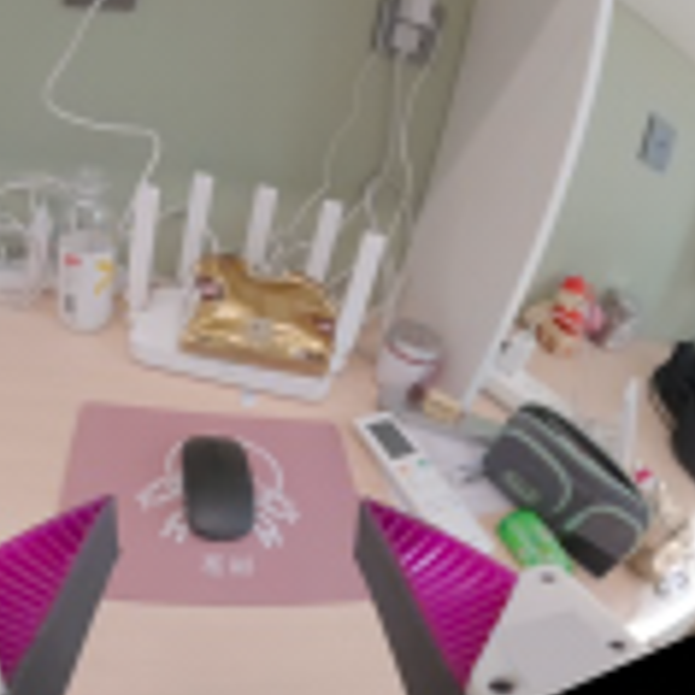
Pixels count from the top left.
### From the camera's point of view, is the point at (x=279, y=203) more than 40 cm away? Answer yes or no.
yes

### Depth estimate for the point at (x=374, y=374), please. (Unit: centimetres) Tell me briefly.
The camera is 63.1 cm from the point at (x=374, y=374).

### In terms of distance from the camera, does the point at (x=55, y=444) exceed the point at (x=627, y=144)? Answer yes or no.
no

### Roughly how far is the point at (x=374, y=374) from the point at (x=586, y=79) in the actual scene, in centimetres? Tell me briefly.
~41.3 cm

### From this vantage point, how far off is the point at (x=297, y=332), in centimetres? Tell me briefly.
The depth is 52.5 cm.

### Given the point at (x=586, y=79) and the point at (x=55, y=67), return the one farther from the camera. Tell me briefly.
It would be the point at (x=55, y=67).

